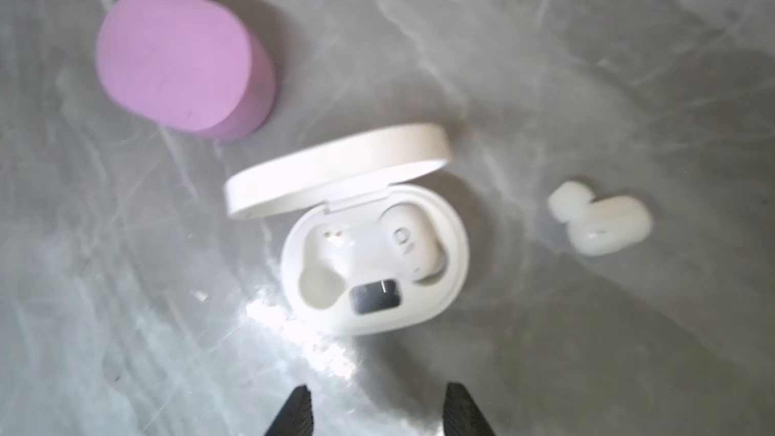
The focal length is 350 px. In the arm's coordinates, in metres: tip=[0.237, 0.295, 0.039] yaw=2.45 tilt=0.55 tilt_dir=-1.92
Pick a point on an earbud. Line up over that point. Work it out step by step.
Earbud: at (405, 226)
Going straight down, the gripper lands at: (384, 362)
Error right in the picture: about 0.010 m
Error up in the picture: about 0.046 m
Picture right, in the arm's axes = (cos(yaw), sin(yaw)) = (cos(2.45), sin(2.45)) = (-0.770, 0.638)
Picture up, in the arm's axes = (-sin(yaw), cos(yaw)) = (-0.638, -0.770)
Move = error right * picture right + error up * picture up = 0.010 * (-0.770, 0.638) + 0.046 * (-0.638, -0.770) = (-0.037, -0.029) m
Goal = tip + move = (0.237, 0.295) + (-0.037, -0.029) = (0.200, 0.266) m
Distance to move = sqrt((-0.037)^2 + (-0.029)^2) = 0.047 m
Lined up to begin with (within 0.02 m)? 0.047 >= 0.02, so no
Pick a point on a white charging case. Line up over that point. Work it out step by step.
White charging case: at (343, 177)
Going straight down, the gripper lands at: (384, 362)
Error right in the picture: about 0.000 m
Error up in the picture: about 0.055 m
Picture right, in the arm's axes = (cos(yaw), sin(yaw)) = (cos(2.45), sin(2.45)) = (-0.770, 0.638)
Picture up, in the arm's axes = (-sin(yaw), cos(yaw)) = (-0.638, -0.770)
Move = error right * picture right + error up * picture up = 0.000 * (-0.770, 0.638) + 0.055 * (-0.638, -0.770) = (-0.035, -0.042) m
Goal = tip + move = (0.237, 0.295) + (-0.035, -0.042) = (0.202, 0.253) m
Distance to move = sqrt((-0.035)^2 + (-0.042)^2) = 0.055 m
Lined up to begin with (within 0.02 m)? 0.055 >= 0.02, so no
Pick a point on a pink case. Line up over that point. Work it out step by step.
Pink case: at (183, 63)
Going straight down, the gripper lands at: (384, 362)
Error right in the picture: about -0.060 m
Error up in the picture: about 0.094 m
Picture right, in the arm's axes = (cos(yaw), sin(yaw)) = (cos(2.45), sin(2.45)) = (-0.770, 0.638)
Picture up, in the arm's axes = (-sin(yaw), cos(yaw)) = (-0.638, -0.770)
Move = error right * picture right + error up * picture up = -0.060 * (-0.770, 0.638) + 0.094 * (-0.638, -0.770) = (-0.014, -0.111) m
Goal = tip + move = (0.237, 0.295) + (-0.014, -0.111) = (0.223, 0.184) m
Distance to move = sqrt((-0.014)^2 + (-0.111)^2) = 0.112 m
Lined up to begin with (within 0.02 m)? 0.112 >= 0.02, so no
